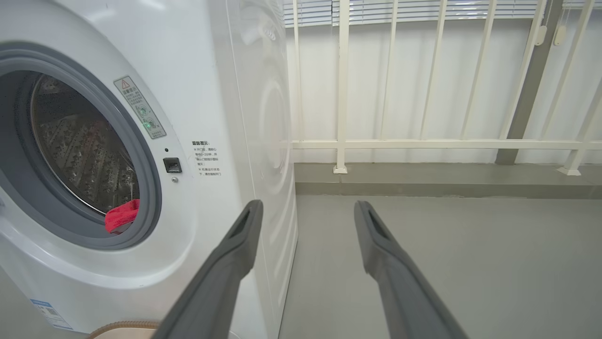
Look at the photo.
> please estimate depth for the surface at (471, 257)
Approx. 70.9 cm.
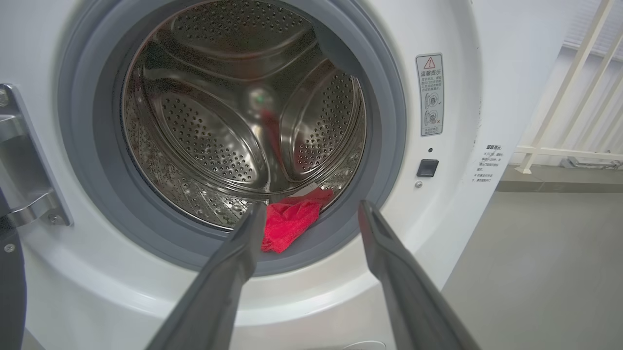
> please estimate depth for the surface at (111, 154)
Approx. 23.3 cm.
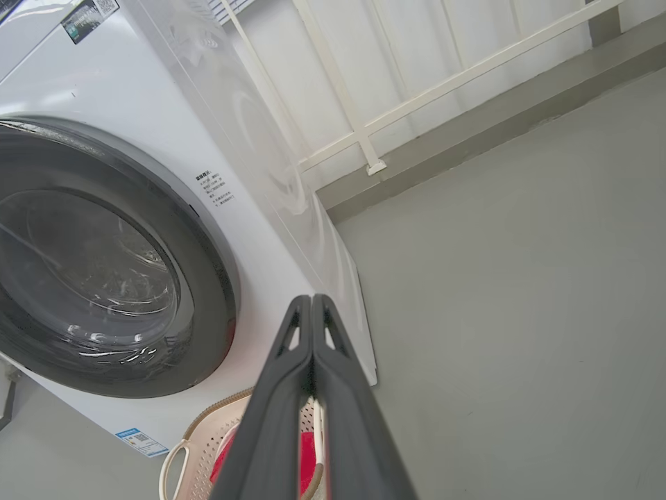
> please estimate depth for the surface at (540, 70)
Approx. 125.0 cm.
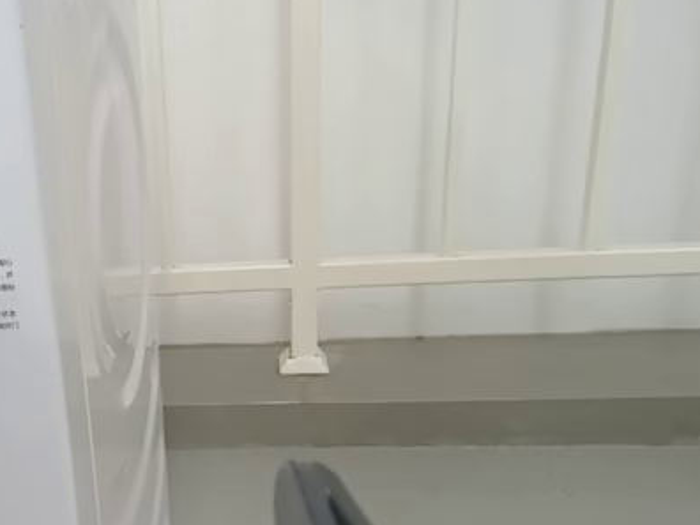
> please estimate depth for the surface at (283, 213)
Approx. 129.3 cm.
